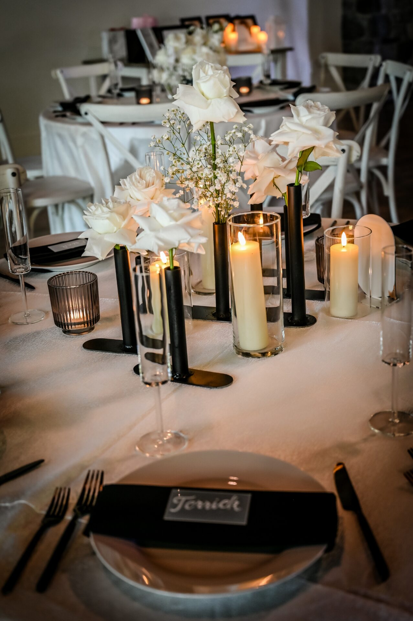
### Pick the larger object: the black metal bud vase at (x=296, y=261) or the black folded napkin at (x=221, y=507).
The black folded napkin

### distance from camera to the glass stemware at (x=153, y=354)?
3.7 feet

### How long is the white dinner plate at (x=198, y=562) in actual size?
0.8 feet

